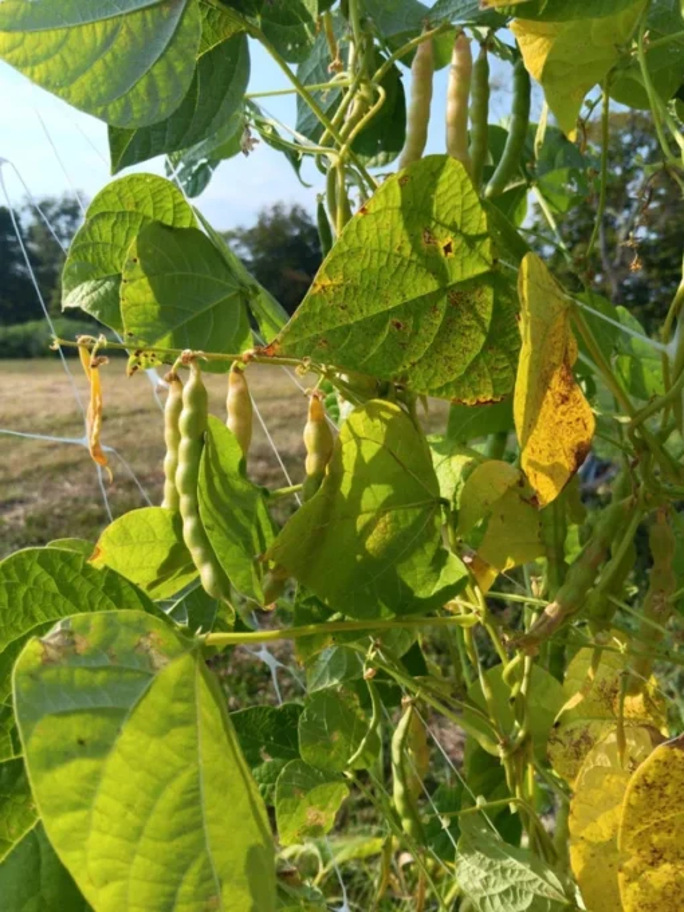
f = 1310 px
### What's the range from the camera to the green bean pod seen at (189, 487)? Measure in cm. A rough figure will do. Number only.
60

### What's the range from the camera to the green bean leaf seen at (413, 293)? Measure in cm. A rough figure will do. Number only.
60

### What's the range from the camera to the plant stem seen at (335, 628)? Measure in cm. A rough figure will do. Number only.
61

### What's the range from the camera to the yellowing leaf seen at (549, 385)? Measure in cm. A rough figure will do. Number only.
56

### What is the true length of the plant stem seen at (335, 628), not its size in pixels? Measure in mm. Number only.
124

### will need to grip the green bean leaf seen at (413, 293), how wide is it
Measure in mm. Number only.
102

